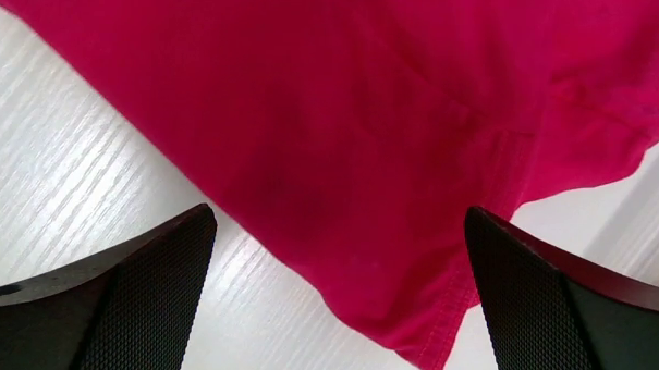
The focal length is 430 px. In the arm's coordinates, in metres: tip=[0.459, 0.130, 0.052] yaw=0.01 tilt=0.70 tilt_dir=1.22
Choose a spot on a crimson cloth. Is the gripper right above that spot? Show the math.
Crimson cloth: pixel (361, 71)
Spot straight below the gripper: (323, 198)
Error right in the picture ≈ 0.014 m
Error up in the picture ≈ 0.048 m
Picture right, in the arm's axes = (cos(yaw), sin(yaw)) = (cos(0.01), sin(0.01)) = (1.000, 0.010)
Picture up, in the arm's axes = (-sin(yaw), cos(yaw)) = (-0.010, 1.000)
Move = error right × picture right + error up × picture up = 0.014 × (1.000, 0.010) + 0.048 × (-0.010, 1.000) = (0.014, 0.048) m
Goal = tip + move = (0.459, 0.130) + (0.014, 0.048) = (0.473, 0.178) m
Distance to move = √(0.014² + 0.048²) = 0.050 m
Lined up (within 0.02 m)? 0.050 ≥ 0.02, so no
